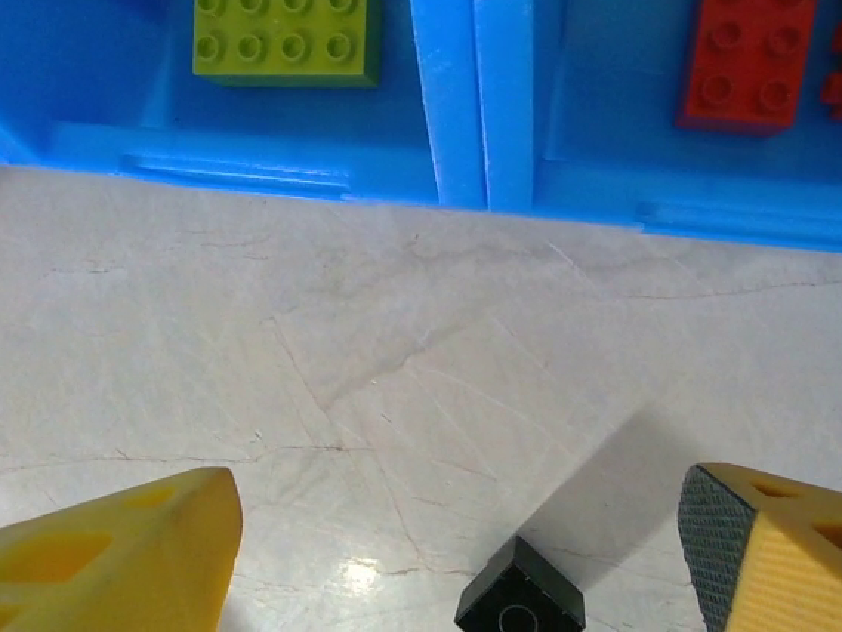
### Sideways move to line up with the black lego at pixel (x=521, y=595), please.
2cm right

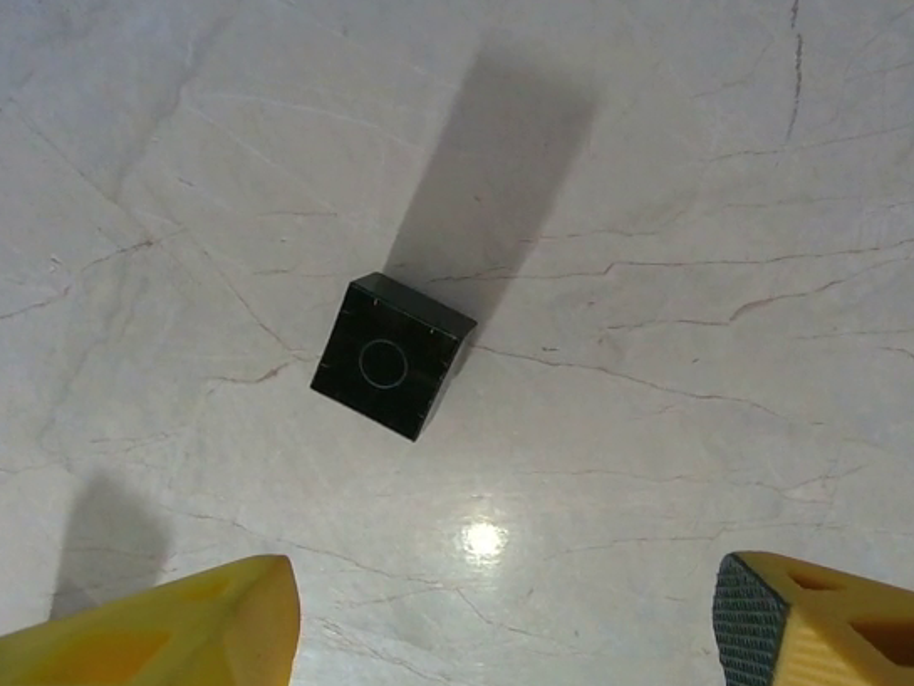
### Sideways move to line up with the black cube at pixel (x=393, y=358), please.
3cm left

